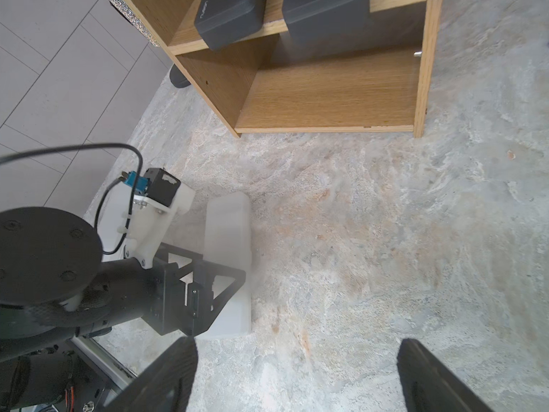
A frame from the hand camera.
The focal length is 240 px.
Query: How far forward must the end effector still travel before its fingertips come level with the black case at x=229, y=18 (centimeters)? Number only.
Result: 23.4
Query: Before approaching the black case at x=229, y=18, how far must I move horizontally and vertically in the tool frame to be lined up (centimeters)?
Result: 7.2 to the left; 14.2 up
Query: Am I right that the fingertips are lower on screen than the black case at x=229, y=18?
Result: yes
